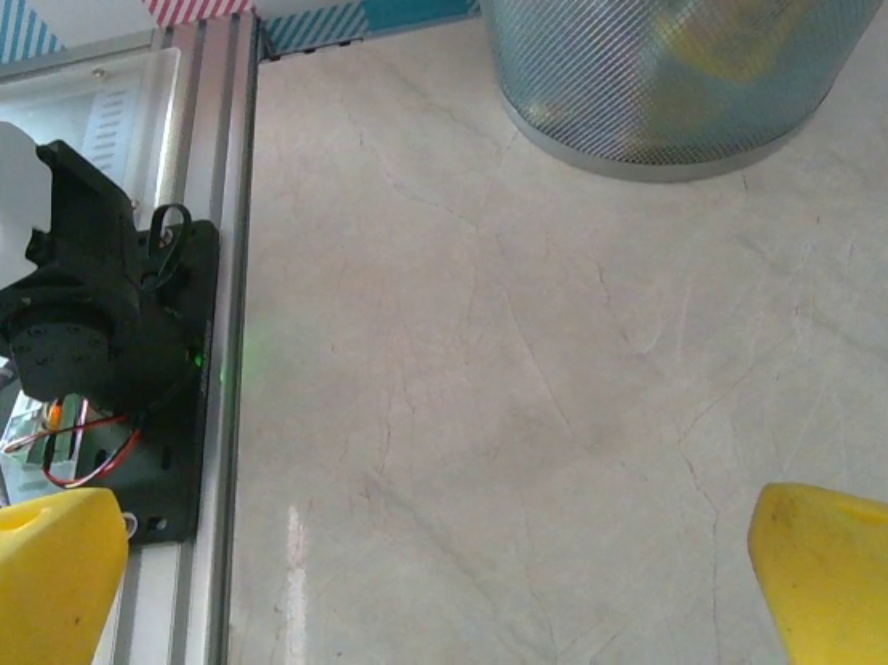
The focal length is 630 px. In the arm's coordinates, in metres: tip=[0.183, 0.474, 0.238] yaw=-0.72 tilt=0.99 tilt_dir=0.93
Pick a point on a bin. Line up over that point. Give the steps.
Bin: at (666, 40)
Going straight down, the gripper lands at: (497, 606)
Error right in the picture ≈ 0.094 m
Error up in the picture ≈ 0.219 m
Picture right, in the arm's axes = (cos(yaw), sin(yaw)) = (cos(-0.72), sin(-0.72)) = (0.752, -0.659)
Picture up, in the arm's axes = (-sin(yaw), cos(yaw)) = (0.659, 0.752)
Move = error right · picture right + error up · picture up = 0.094 · (0.752, -0.659) + 0.219 · (0.659, 0.752) = (0.215, 0.103) m
Goal = tip + move = (0.183, 0.474) + (0.215, 0.103) = (0.398, 0.577) m
Length of the move = √(0.215² + 0.103²) = 0.238 m
Lined up before moving (within 0.02 m)? 0.238 ≥ 0.02, so no
